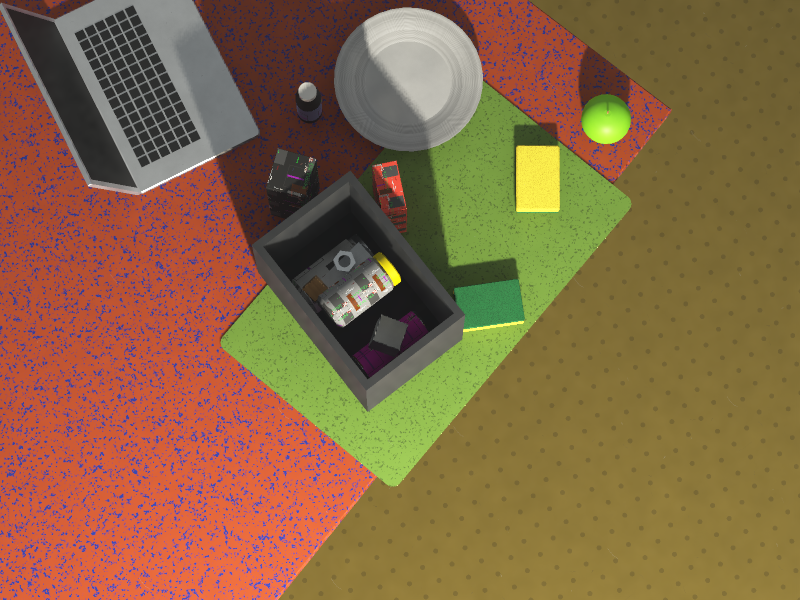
From the viewpoint of this photo, the box seen at (291,183) is 15.2 ft away.
The range from the camera to the laptop seen at (134,89) is 15.9 ft.
The block seen at (388,335) and the laptop seen at (134,89) sit about 2.1 ft from each other.
The actual distance between the box seen at (291,183) and the bottle seen at (308,103) is close to 0.6 ft.
From where the picture was taken, the block seen at (388,335) is about 15.3 ft away.
